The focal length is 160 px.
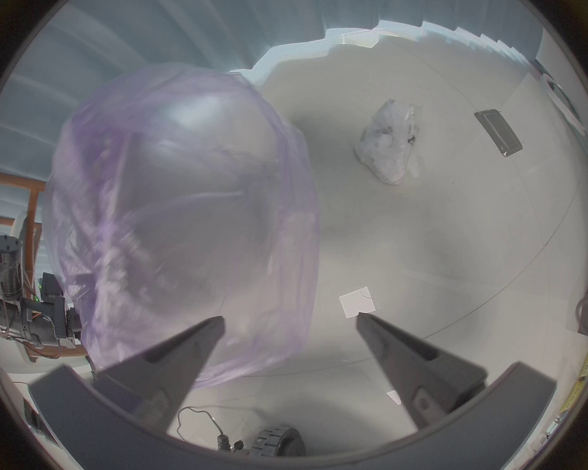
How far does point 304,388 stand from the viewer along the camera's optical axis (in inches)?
8.82

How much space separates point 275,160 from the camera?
0.898ft

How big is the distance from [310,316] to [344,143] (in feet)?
0.986

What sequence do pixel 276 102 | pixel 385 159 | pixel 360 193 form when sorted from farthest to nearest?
1. pixel 276 102
2. pixel 360 193
3. pixel 385 159

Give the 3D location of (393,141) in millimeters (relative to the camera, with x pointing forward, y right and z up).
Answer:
(186, 136, 129)

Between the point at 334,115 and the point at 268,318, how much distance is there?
1.278ft

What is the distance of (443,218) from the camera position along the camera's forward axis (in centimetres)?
20.2

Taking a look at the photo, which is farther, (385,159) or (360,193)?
(360,193)

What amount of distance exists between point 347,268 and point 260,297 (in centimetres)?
14.2

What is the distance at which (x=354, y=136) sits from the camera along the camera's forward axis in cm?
26.3

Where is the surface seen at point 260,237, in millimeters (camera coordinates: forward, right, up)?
(254, -52, -3)

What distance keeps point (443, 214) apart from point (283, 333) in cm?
31.6

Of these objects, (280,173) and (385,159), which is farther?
(280,173)

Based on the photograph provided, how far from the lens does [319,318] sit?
239 mm

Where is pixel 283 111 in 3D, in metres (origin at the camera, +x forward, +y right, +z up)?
(0.316, -0.023, 0.276)

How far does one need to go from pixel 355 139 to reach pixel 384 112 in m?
0.084

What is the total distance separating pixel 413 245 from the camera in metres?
0.213

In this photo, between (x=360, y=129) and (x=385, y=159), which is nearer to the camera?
(x=385, y=159)

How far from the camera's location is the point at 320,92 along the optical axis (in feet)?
0.976

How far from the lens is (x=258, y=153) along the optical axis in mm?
271

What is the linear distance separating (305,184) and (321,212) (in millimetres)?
51

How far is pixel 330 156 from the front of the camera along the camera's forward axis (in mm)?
270

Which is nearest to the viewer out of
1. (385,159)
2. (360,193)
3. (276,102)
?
(385,159)
